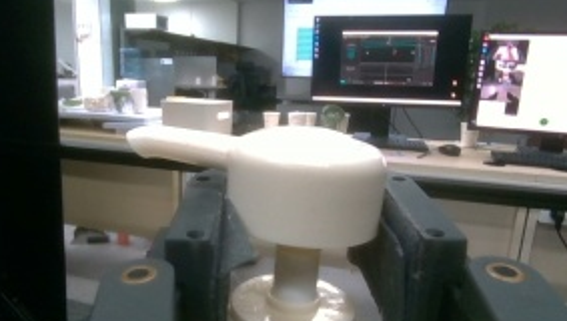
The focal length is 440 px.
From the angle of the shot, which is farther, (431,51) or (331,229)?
(431,51)

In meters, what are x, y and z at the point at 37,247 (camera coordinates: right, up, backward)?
(-0.766, -0.271, -1.297)

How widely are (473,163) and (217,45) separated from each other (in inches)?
147.41

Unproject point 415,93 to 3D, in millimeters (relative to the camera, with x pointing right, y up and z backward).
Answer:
(527, 268, -1791)

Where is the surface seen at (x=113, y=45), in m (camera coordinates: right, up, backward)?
(-1.651, 1.114, -4.146)

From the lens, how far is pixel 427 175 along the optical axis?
1.040 m

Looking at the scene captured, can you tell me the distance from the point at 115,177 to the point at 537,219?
59.08 inches

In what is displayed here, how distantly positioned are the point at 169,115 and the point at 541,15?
409.7cm

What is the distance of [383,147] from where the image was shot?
1.707 metres

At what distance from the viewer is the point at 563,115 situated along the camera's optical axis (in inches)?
62.96

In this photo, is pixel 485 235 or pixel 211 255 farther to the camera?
pixel 485 235

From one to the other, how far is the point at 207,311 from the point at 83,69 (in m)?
4.321

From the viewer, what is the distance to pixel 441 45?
5.714 ft

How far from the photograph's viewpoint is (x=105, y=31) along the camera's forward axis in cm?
401.0

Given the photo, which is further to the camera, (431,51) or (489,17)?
(489,17)

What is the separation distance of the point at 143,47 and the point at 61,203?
344.3 centimetres

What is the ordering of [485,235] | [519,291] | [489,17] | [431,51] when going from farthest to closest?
[489,17] → [431,51] → [485,235] → [519,291]

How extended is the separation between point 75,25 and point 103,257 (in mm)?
2499

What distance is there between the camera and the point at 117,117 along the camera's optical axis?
1.724 metres

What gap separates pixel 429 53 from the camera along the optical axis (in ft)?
5.752

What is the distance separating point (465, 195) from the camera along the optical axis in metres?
0.980

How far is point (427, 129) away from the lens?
6.584 feet

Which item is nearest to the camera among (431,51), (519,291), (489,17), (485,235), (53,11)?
(519,291)
